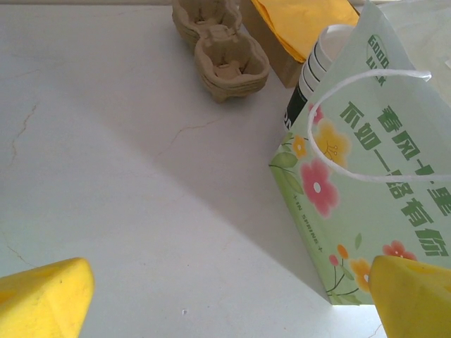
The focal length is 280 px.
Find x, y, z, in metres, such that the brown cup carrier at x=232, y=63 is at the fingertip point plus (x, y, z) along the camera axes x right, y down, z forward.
(0.010, -0.208, 0.363)

